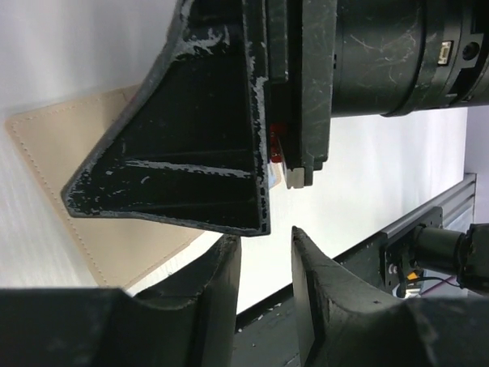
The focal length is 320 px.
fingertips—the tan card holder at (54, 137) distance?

That's about 4.6 inches.

